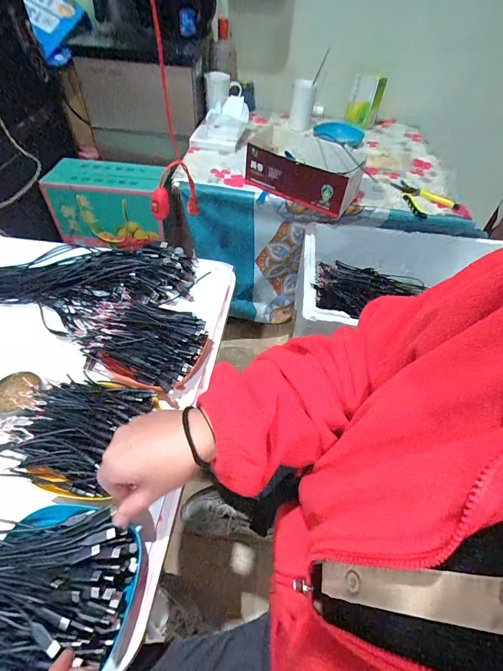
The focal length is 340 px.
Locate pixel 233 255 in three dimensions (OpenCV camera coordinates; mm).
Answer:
(-51, -227, 968)

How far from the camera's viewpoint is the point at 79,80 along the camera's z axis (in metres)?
0.92

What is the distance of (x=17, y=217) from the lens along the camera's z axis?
959mm

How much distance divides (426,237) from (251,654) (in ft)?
2.91

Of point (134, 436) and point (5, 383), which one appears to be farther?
point (5, 383)

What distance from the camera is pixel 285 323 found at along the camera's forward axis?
45.16 inches

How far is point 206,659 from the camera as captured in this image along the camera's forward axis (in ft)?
1.21

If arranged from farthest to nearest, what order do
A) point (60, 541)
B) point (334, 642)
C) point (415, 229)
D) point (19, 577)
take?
point (415, 229), point (60, 541), point (19, 577), point (334, 642)

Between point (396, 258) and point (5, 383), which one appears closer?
point (5, 383)

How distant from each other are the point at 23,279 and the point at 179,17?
80.2 centimetres

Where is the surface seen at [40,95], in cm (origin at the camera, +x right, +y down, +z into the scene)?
(-58.3, -66.0, 93.9)

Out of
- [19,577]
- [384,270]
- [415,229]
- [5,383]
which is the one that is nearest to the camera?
[19,577]

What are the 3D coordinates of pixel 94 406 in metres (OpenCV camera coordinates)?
(-0.189, 0.085, 0.409)

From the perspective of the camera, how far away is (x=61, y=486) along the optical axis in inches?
14.33

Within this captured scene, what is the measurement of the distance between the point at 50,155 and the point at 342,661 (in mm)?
1310

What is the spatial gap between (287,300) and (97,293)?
0.65 meters

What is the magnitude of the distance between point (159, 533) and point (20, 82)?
1145mm

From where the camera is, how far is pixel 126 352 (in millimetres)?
466

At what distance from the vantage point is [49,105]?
0.97 metres

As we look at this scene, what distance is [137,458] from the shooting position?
29.0 cm

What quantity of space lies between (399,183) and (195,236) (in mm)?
548

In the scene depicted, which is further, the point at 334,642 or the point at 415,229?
the point at 415,229

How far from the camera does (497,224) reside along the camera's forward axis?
1.37 metres
